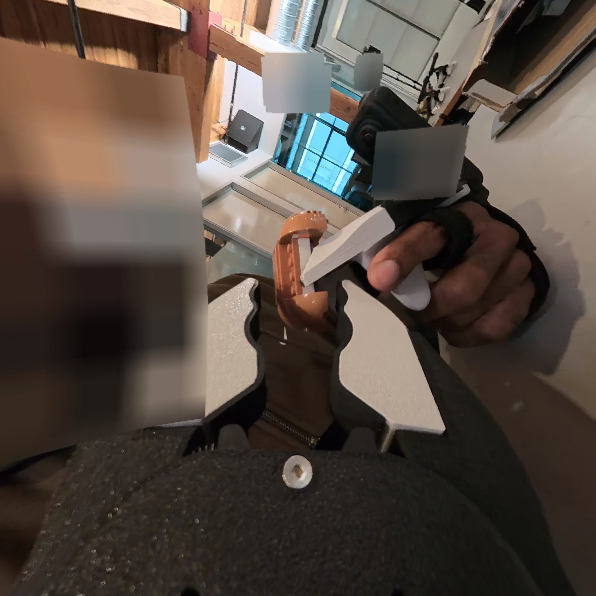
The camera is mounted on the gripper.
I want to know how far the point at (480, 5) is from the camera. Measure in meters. It's about 2.136 meters away.
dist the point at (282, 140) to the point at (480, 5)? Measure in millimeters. It's about 3266 millimeters.
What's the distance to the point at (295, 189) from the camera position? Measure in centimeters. Roughly 397.2 centimeters.
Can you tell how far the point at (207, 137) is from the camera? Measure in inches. It's 125.2 inches away.
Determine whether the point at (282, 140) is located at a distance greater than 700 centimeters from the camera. No
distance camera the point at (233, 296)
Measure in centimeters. 11.0 centimeters or so.
